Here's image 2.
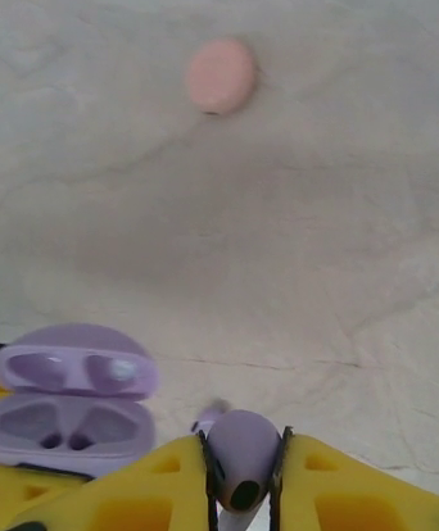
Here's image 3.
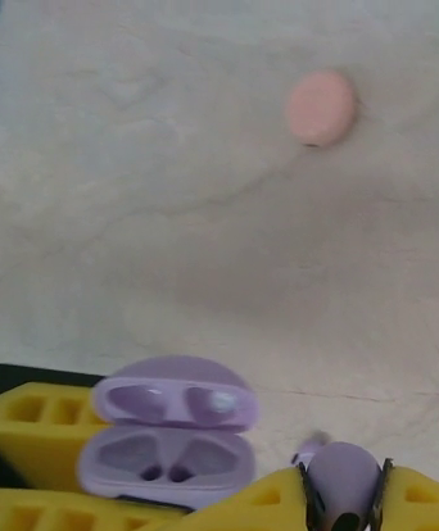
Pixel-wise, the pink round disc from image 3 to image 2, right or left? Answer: left
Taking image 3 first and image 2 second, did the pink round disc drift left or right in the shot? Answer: left
